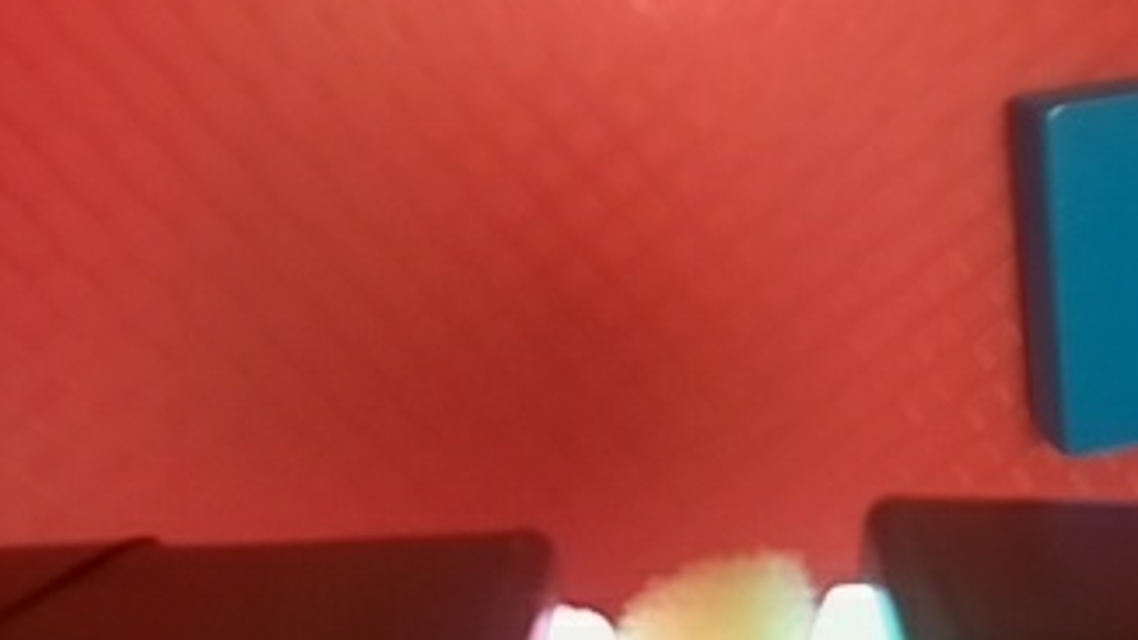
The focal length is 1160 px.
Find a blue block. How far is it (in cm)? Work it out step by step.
Position in the image: (1115, 159)
Edges: (1106, 88), (1134, 443)
Size in pixels = √((1134 - 1106)² + (443 - 88)²) = 356 px
Actual size ≈ 6.2 cm
Distance from the camera = focal length · actual size / size in pixels = 1160 · 6.2 / 356 = 20.2 cm
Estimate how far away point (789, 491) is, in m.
0.210
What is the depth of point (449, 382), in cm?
20.1
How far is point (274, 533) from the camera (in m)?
0.204
